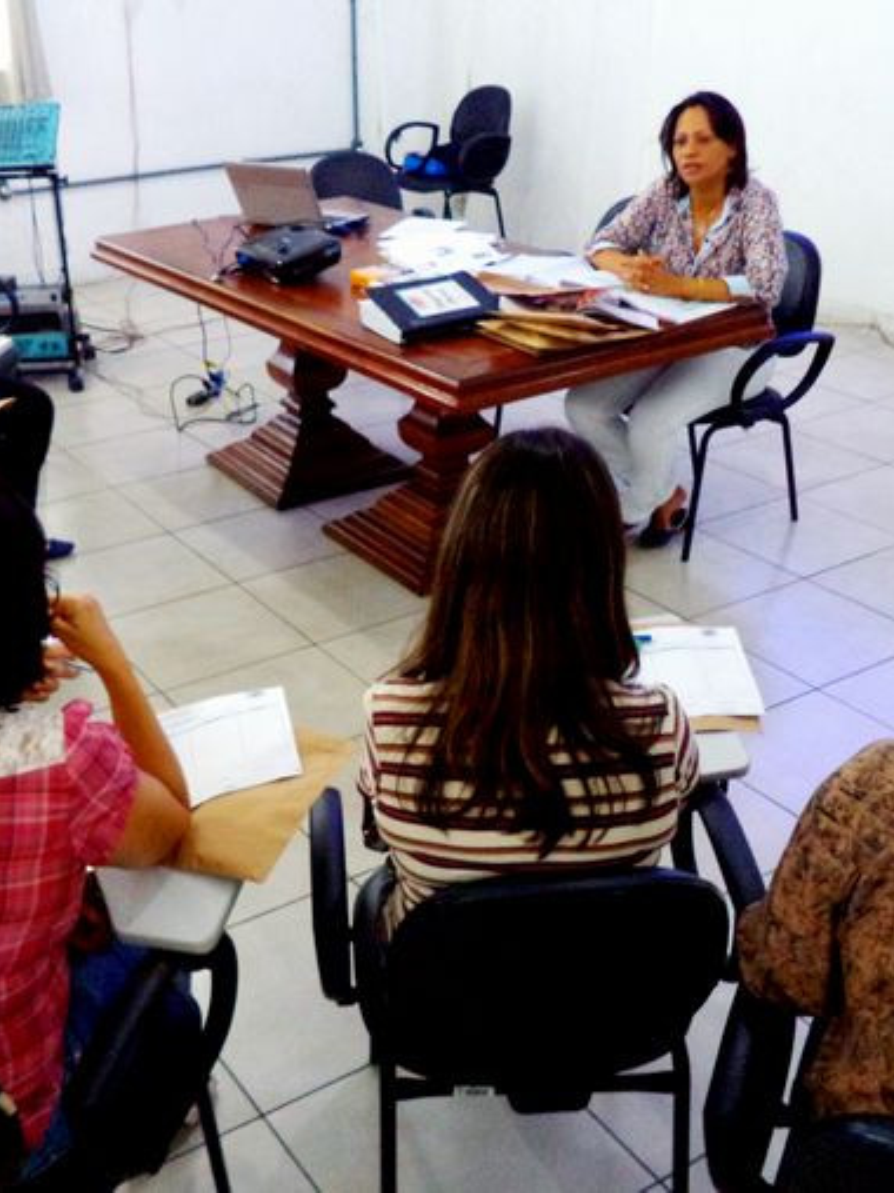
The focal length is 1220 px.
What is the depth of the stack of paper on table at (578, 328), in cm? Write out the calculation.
Endpoints: (500, 305), (656, 331)
Physical size ≈ 37.2 cm
Size in pixels = √((656 - 500)² + (331 - 305)²) = 158 px
Depth = focal length × physical size / size in pixels = 1220 × 37.2 / 158 = 287.2 cm
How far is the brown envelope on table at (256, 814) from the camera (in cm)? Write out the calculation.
Endpoints: (311, 729), (205, 875)
Physical size ≈ 20.7 cm
Size in pixels = √((311 - 205)² + (875 - 729)²) = 180 px
Depth = focal length × physical size / size in pixels = 1220 × 20.7 / 180 = 140.3 cm
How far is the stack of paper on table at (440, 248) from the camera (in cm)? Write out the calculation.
Endpoints: (377, 245), (497, 245)
Physical size ≈ 35.7 cm
Size in pixels = 497 - 377 = 120 px
Depth = focal length × physical size / size in pixels = 1220 × 35.7 / 120 = 362.9 cm
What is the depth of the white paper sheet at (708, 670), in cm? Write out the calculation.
Endpoints: (637, 677), (756, 678)
Physical size ≈ 16.3 cm
Size in pixels = √((756 - 637)² + (678 - 677)²) = 119 px
Depth = focal length × physical size / size in pixels = 1220 × 16.3 / 119 = 167.1 cm
